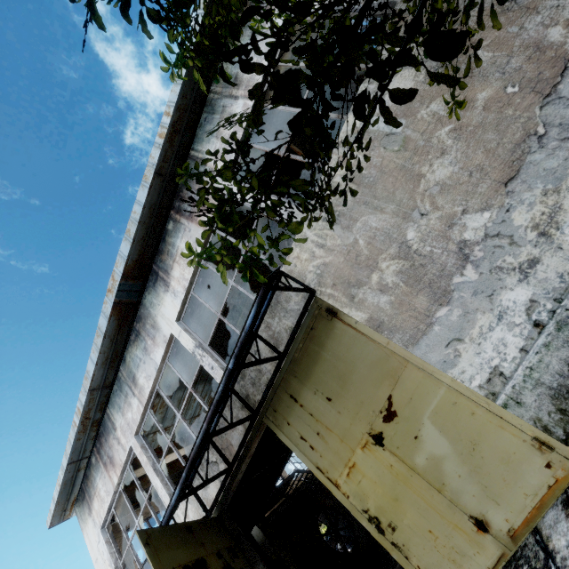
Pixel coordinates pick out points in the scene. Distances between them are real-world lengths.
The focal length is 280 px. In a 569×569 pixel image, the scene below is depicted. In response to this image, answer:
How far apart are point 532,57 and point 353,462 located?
6.40 m

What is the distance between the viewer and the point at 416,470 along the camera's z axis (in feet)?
13.8

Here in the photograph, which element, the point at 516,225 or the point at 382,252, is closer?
the point at 516,225

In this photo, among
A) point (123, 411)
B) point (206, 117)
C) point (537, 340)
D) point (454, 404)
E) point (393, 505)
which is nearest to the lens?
point (537, 340)

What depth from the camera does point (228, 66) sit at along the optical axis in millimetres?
7270

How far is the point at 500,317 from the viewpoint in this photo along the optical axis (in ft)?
12.3

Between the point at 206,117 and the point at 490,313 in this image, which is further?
the point at 206,117

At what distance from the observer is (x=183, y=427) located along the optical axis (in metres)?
13.9

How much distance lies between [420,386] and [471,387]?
2.13 feet

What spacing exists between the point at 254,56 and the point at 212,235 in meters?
4.34

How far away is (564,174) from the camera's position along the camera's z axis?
348 centimetres

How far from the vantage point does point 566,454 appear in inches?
130

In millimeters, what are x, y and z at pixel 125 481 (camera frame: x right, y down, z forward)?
(-5465, 6781, 9797)

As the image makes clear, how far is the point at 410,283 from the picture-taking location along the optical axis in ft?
14.5

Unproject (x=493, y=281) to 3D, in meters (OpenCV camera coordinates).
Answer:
(2.81, -0.04, 3.82)

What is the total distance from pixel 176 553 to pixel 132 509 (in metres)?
6.00

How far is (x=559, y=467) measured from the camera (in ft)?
10.9

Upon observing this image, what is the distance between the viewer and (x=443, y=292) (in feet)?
13.6

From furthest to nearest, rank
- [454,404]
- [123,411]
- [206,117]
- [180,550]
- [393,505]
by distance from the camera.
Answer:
[123,411]
[206,117]
[180,550]
[393,505]
[454,404]

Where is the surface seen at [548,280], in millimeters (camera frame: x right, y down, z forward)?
(3252, -49, 3510)

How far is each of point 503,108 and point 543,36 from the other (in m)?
0.92

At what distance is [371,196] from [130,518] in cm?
1454

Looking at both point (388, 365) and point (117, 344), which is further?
point (117, 344)
